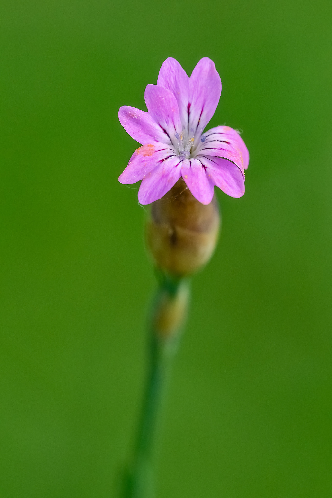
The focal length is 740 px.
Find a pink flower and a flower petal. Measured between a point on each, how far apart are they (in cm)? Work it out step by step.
Pink flower: at (183, 137), depth: about 5.8 cm
Flower petal: at (203, 95), depth: about 5.7 cm
Gap across the image: about 0.3 cm
Depth gap = 5.8 - 5.7 = 0.1 cm
Total distance = sqrt(gap across the image^2 + depth gap^2) = sqrt(0.3^2 + 0.1^2) = 0.3 cm
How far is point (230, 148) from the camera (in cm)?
5.4
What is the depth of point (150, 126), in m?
0.055
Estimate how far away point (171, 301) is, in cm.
6.3
